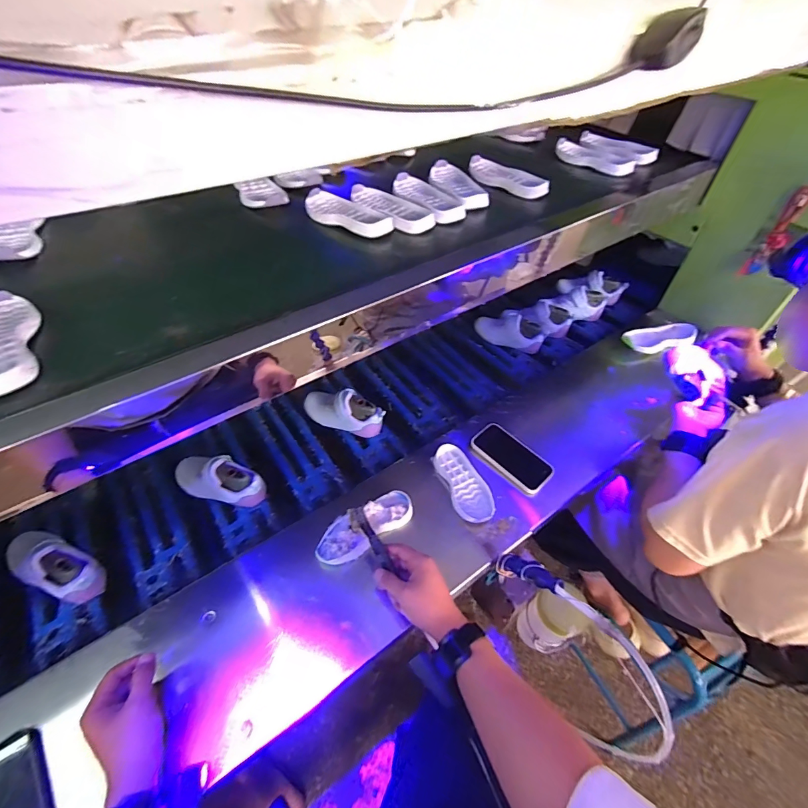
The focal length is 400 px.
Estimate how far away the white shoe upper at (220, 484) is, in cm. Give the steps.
Edge pixels: (175, 468), (266, 488)
True size across the line of sight ≈ 17.1 cm
Size in the image = √((266 - 175)² + (488 - 468)²) = 93 px
Depth = focal length · true size / size in the image = 400 · 17.1 / 93 = 73.5 cm
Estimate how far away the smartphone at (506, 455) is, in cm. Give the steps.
Edge pixels: (478, 432), (544, 485)
True size across the line of sight ≈ 16.5 cm
Size in the image = √((544 - 478)² + (485 - 432)²) = 85 px
Depth = focal length · true size / size in the image = 400 · 16.5 / 85 = 77.6 cm
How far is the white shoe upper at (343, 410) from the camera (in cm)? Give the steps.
Edge pixels: (305, 398), (383, 421)
True size across the line of sight ≈ 17.4 cm
Size in the image = √((383 - 305)² + (421 - 398)²) = 81 px
Depth = focal length · true size / size in the image = 400 · 17.4 / 81 = 85.9 cm
